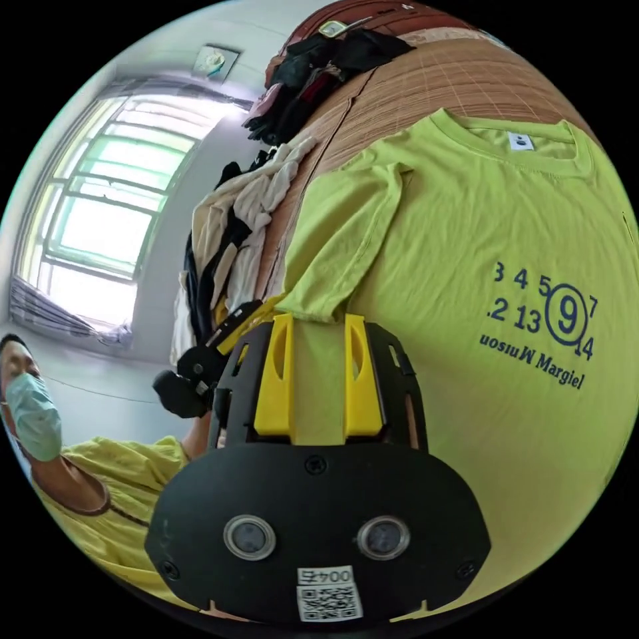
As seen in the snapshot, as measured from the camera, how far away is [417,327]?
5.53 inches

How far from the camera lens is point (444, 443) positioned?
10.3cm

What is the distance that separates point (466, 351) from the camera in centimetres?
10.9

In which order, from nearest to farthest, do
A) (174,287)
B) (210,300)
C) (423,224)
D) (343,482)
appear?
1. (343,482)
2. (423,224)
3. (210,300)
4. (174,287)

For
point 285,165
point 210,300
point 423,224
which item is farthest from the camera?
point 210,300

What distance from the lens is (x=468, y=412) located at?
9.8 centimetres

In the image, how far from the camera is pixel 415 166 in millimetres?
154

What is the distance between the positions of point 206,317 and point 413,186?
22.47 inches

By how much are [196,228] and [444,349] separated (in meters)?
0.62

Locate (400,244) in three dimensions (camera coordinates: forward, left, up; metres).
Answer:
(0.163, -0.077, 0.078)

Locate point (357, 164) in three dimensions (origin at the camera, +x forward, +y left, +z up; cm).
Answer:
(22.7, -5.6, 25.3)

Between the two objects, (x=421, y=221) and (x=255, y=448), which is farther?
(x=421, y=221)

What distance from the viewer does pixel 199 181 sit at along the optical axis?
1.26 metres

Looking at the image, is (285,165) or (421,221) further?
(285,165)

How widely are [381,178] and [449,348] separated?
0.699ft

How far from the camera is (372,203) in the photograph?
0.19 meters

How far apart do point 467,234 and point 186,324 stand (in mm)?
791

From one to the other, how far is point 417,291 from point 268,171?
0.52 metres

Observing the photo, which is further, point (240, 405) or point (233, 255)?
point (233, 255)

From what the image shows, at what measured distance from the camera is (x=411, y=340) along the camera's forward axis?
0.14 metres

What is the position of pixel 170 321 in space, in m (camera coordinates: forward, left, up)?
(1.494, 1.495, 0.042)

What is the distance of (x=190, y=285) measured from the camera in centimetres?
50.8

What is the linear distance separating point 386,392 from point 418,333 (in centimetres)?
8.7
